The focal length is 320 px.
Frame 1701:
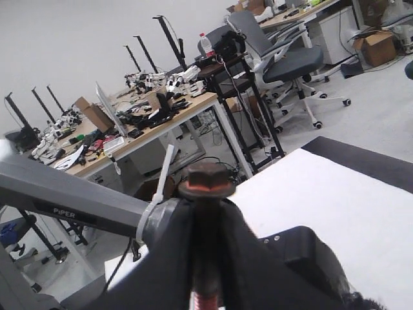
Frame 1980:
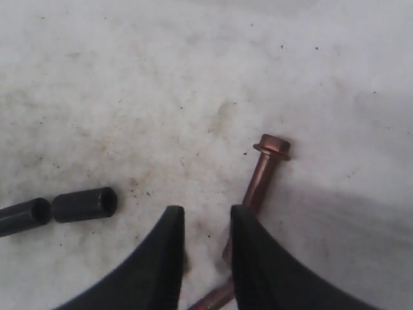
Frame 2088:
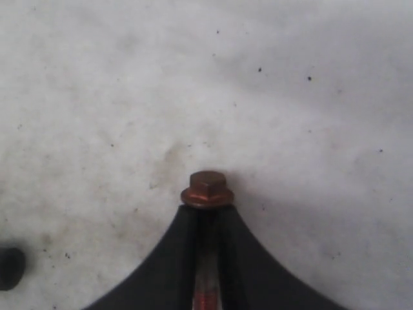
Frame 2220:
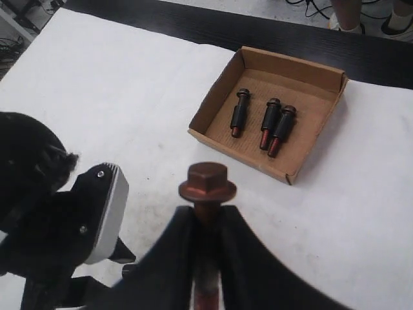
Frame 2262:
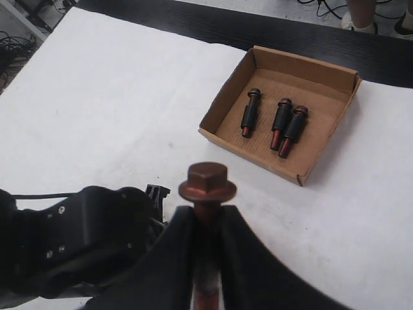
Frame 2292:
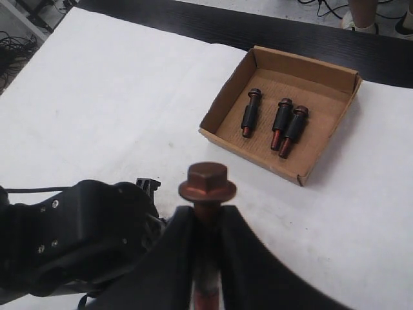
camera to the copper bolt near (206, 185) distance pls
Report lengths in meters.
approximately 0.10 m
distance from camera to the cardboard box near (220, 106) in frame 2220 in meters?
approximately 0.47 m
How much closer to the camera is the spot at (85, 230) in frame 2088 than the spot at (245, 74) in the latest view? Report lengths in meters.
0.34 m
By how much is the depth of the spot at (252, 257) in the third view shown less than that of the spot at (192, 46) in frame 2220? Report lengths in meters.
0.47 m
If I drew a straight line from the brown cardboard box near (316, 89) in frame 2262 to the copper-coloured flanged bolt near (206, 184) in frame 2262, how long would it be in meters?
approximately 0.38 m
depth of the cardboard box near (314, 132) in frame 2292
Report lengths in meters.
approximately 0.41 m
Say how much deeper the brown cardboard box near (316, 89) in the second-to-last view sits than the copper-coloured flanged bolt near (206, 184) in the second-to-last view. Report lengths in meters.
approximately 0.34 m
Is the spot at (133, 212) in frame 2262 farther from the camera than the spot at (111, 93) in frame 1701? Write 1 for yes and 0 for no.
0
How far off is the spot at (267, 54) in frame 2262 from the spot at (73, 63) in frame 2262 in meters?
approximately 0.43 m
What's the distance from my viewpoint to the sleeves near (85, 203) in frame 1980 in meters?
approximately 0.18 m
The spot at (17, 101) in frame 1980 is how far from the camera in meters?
approximately 0.22 m
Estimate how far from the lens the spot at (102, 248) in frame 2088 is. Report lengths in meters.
approximately 0.14 m
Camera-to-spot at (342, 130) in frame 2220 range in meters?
approximately 0.40 m
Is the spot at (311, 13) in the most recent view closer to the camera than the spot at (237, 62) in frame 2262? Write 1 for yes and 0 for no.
0
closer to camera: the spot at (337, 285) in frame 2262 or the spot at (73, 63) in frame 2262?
the spot at (337, 285) in frame 2262
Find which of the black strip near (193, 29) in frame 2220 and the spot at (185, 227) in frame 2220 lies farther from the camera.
the black strip near (193, 29) in frame 2220
